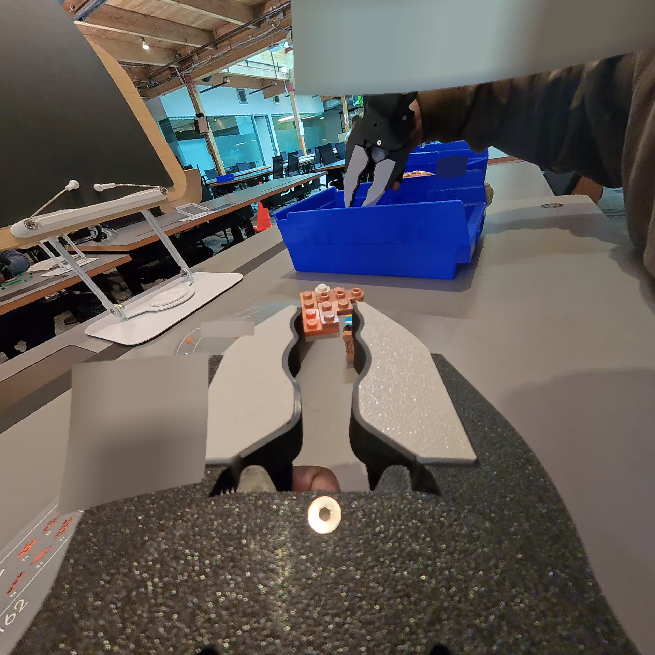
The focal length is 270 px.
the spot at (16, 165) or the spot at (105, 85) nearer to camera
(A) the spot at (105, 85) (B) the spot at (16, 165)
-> (B) the spot at (16, 165)
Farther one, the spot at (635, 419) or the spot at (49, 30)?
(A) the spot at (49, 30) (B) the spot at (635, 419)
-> (A) the spot at (49, 30)
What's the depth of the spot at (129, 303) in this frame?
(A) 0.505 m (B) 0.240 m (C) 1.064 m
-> (A) 0.505 m
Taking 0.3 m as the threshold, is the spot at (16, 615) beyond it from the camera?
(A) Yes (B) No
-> (B) No
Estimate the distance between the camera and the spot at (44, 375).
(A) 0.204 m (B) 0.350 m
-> (B) 0.350 m
